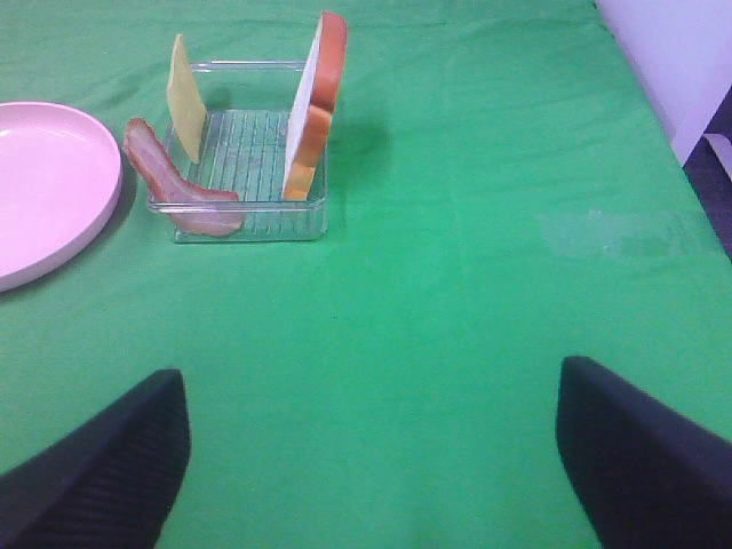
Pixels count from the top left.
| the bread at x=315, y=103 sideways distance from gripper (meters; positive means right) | -0.030 |
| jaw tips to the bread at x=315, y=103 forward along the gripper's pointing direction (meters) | 0.326 |
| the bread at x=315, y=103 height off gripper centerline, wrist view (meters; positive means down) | -0.027 |
